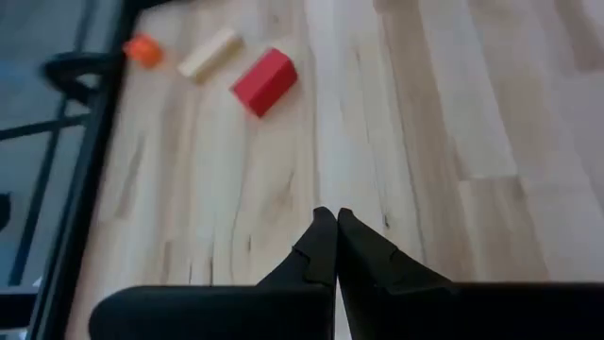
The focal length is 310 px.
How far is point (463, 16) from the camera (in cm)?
29.3
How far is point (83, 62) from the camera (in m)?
0.361
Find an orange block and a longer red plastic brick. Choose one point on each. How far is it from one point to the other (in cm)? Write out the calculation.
Orange block: at (143, 51), depth ≈ 36.9 cm
Longer red plastic brick: at (259, 89), depth ≈ 28.9 cm
Difference in the image plane ≈ 16.8 cm
Depth difference = 36.9 − 28.9 = 8.0 cm
Straight-line distance = √(difference in the image plane² + depth difference²) = √(16.8² + 8.0²) = 18.6 cm
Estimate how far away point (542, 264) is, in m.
0.208
